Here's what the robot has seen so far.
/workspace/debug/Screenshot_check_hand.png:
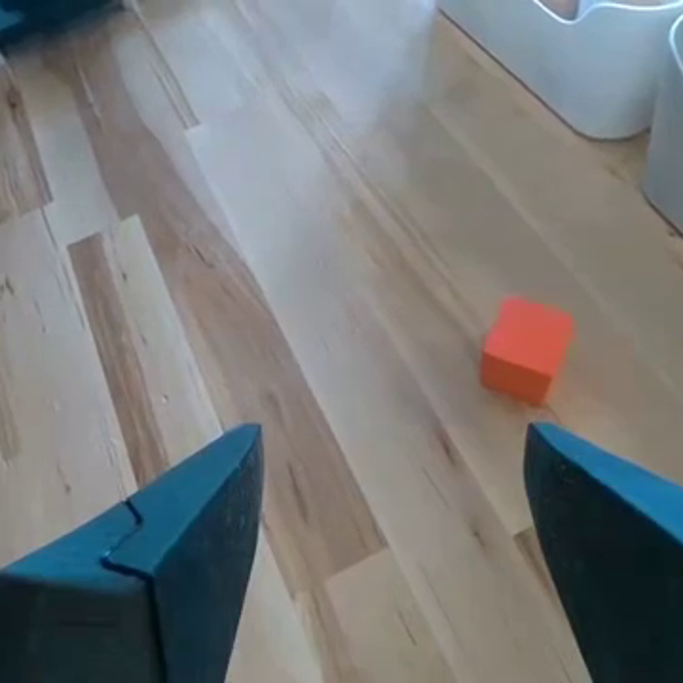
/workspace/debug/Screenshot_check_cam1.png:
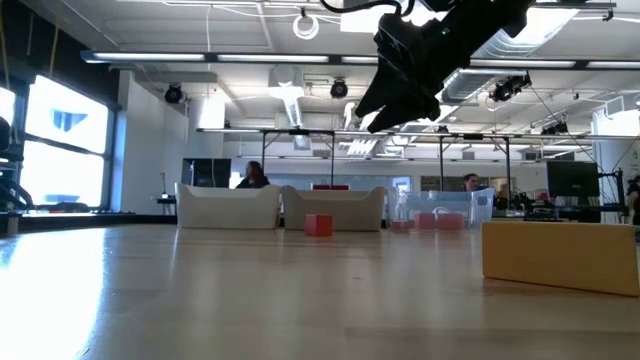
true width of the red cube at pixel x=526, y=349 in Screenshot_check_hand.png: 3.2 centimeters
